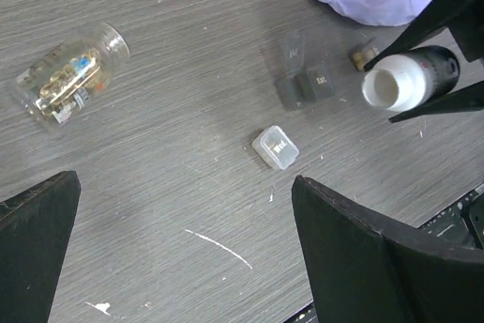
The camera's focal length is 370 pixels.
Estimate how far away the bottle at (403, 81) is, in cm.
31.4
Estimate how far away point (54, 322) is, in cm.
29.5
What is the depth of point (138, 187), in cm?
33.4
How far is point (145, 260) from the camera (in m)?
0.326
